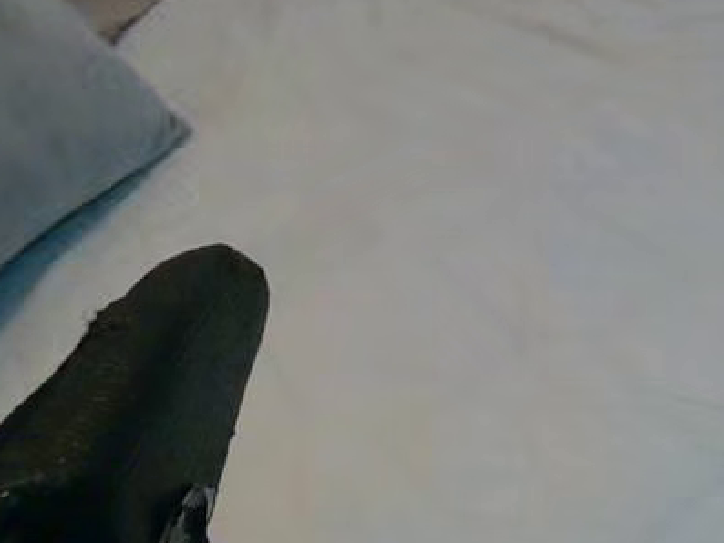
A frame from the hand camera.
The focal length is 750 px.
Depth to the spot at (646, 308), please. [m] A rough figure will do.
roughly 0.39 metres

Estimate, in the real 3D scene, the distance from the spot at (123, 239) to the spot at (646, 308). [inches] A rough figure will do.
roughly 13 inches

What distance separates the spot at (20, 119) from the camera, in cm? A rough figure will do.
roughly 46 centimetres

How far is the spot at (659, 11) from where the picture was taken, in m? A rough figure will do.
roughly 0.66 metres

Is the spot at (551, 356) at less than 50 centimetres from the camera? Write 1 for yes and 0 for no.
1

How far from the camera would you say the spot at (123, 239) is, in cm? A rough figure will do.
roughly 50 centimetres

